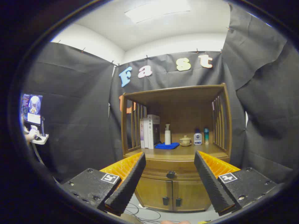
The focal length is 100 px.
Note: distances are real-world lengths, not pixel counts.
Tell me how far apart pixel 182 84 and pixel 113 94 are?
3.278 feet

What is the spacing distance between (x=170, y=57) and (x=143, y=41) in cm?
183.8

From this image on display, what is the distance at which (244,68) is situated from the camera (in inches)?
21.63

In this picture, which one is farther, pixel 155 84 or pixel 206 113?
pixel 155 84

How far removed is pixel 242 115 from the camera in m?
0.698

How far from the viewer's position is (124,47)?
99.62 inches

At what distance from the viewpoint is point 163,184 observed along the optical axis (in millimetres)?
353

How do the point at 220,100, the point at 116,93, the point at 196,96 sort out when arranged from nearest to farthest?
the point at 220,100 → the point at 196,96 → the point at 116,93

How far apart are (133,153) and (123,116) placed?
0.247 meters

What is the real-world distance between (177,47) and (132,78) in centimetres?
138.2

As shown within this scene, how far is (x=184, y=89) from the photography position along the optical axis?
457 millimetres

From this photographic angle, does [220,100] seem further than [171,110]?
No

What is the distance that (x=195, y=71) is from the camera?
3.706 ft

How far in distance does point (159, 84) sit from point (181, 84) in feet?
0.956

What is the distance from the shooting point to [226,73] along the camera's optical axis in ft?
2.958

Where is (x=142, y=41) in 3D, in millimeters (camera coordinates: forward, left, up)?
(2306, 398, 2466)

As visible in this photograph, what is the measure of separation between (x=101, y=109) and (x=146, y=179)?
1.170 meters

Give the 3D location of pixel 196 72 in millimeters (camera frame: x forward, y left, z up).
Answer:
(1116, -596, 618)

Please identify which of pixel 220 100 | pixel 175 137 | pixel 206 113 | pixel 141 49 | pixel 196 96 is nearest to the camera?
pixel 220 100

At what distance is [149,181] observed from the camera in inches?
15.01

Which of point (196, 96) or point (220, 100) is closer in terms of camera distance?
point (220, 100)

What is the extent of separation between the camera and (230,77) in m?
0.851

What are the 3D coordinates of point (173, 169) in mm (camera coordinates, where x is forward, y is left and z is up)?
(377, -91, -300)
